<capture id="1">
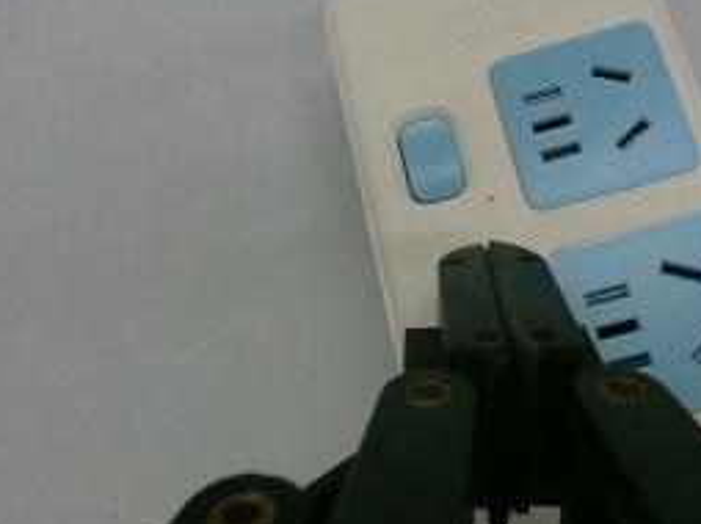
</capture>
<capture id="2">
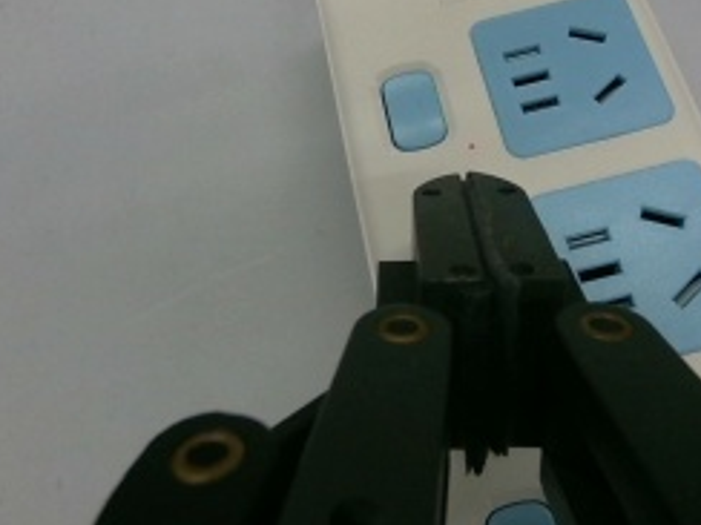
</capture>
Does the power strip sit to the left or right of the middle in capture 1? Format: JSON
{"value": "right"}
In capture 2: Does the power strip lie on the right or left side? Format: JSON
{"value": "right"}
